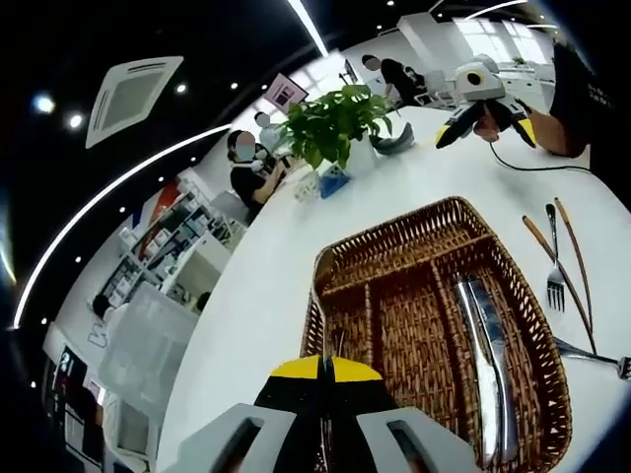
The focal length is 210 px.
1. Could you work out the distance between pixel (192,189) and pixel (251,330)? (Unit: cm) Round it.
Roughly 575 cm.
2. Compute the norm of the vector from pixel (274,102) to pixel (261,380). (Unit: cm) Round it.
Roughly 231 cm.
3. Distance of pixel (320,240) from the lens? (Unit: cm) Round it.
Roughly 49 cm.
